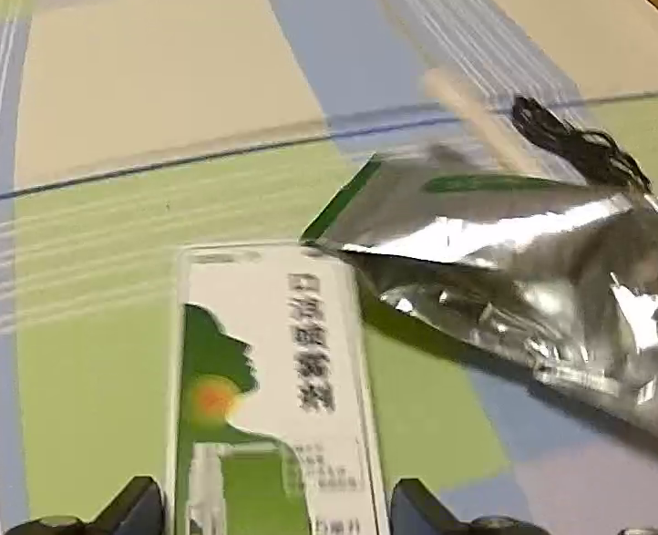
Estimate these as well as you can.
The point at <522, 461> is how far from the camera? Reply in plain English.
The photo places the point at <522, 461> at a depth of 8.0in.
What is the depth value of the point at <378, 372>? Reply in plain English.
From where the picture was taken, the point at <378, 372> is about 8.7in away.
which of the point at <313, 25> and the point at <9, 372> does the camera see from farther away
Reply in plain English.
In this photo, of the point at <313, 25> and the point at <9, 372>, the more distant one is the point at <313, 25>.
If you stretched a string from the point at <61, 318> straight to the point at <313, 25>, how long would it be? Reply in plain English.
A string stretched from the point at <61, 318> to the point at <313, 25> would measure 8.6in.
